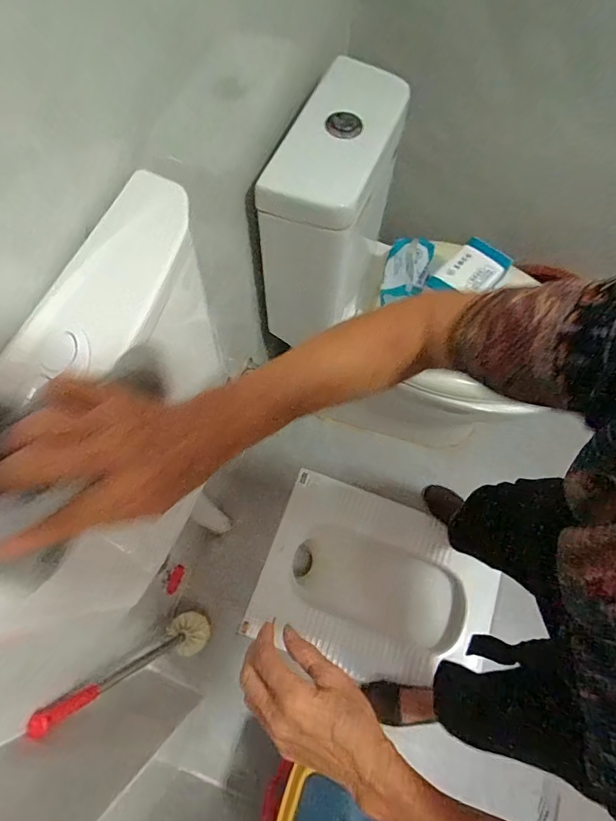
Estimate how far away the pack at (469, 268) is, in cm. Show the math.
Endpoints: (433, 290), (482, 240)
Actual size ≈ 12.8 cm
Apparent size = √((482 - 433)² + (290 - 240)²) = 70 px
Focal length ≈ 450 px
Depth = focal length × actual size / apparent size = 450 × 12.8 / 70 = 82.3 cm
